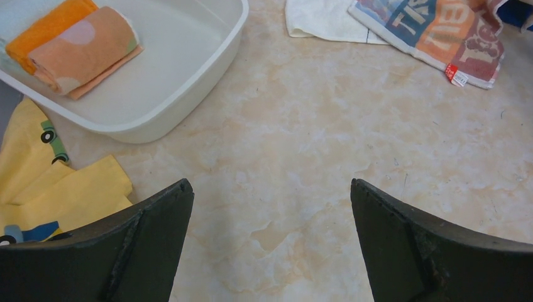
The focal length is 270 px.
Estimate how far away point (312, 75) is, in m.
0.413
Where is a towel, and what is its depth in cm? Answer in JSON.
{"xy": [56, 198], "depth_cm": 32.1}
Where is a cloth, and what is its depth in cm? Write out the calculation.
Location: (71, 59)
Opposite edges: (39, 79), (128, 23)
Size in pixels = sqrt((128 - 39)^2 + (79 - 23)^2) = 105 px
Physical size ≈ 13.6 cm
Depth = focal length * physical size / size in pixels = 270 * 13.6 / 105 = 35.0 cm
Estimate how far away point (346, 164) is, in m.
0.349
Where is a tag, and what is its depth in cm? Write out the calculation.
Location: (457, 78)
Opposite edges: (446, 68), (464, 84)
Size in pixels = sqrt((464 - 446)^2 + (84 - 68)^2) = 24 px
Physical size ≈ 3.5 cm
Depth = focal length * physical size / size in pixels = 270 * 3.5 / 24 = 39.4 cm
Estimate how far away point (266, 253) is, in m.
0.300
